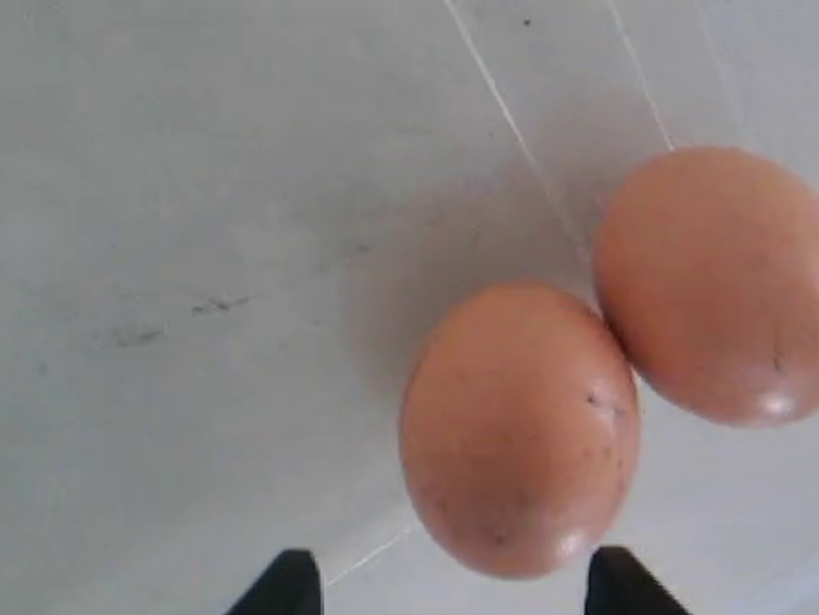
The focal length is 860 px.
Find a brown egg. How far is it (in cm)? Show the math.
Position in the image: (732, 297)
Edges: (657, 157), (805, 416)
Span in the image = sqrt((805 - 657)^2 + (416 - 157)^2) = 298 px
Physical span ≈ 5.0 cm
Distance = focal length * physical span / span in the image = 860 * 5.0 / 298 = 14.4 cm
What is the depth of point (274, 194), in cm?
15.0
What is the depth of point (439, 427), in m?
0.144
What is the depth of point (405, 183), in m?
0.156
